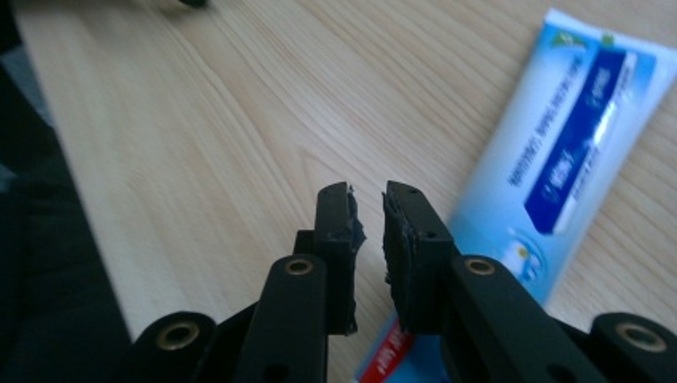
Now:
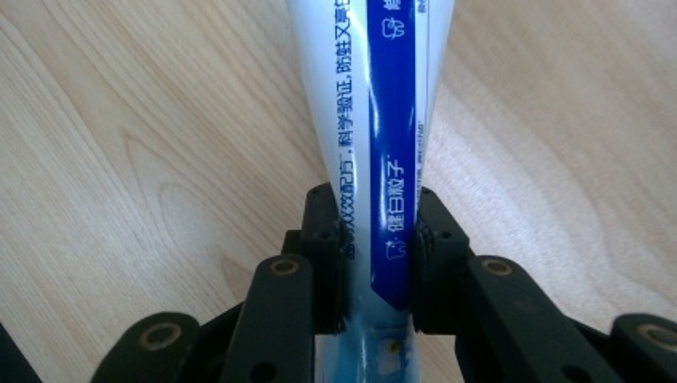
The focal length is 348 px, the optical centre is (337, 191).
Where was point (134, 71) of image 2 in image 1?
[317, 103]
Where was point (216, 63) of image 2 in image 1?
[395, 97]
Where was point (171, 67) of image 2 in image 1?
[352, 101]
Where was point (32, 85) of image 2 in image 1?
[222, 113]
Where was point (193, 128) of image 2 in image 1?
[373, 148]
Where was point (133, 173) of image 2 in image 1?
[307, 186]
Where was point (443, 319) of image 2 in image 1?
on the gripper
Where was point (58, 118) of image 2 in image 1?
[239, 138]
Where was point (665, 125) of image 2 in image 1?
out of view
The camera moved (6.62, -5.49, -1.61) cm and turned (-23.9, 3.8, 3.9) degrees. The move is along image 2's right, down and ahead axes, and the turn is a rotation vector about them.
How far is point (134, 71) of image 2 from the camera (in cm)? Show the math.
Match in image 1: (317, 103)
Lens distortion: small
With the camera's turn undone = (317, 103) rotated by (23.9, -3.8, -3.9) degrees = (273, -80)
Disparity in y = -80 - 71 = -151 px
Pixels from centre = -80 - 191 = -271 px
Depth = (focal length · move down - pixels from centre · move ahead) / disparity = (348 · (-5.49) - (-271) · (-1.61)) / (-151) = (-1910.52 - 436.31) / (-151) = -2346.83 / (-151) = 15.5 cm
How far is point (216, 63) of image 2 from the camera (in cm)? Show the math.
Match in image 1: (395, 97)
Lens distortion: small
With the camera's turn undone = (395, 97) rotated by (23.9, -3.8, -3.9) degrees = (369, -93)
Disparity in y = -93 - 63 = -156 px
Pixels from centre = -93 - 191 = -284 px
Depth = (focal length · move down - pixels from centre · move ahead) / disparity = (348 · (-5.49) - (-284) · (-1.61)) / (-156) = (-1910.52 - 457.24) / (-156) = -2367.76 / (-156) = 15.2 cm
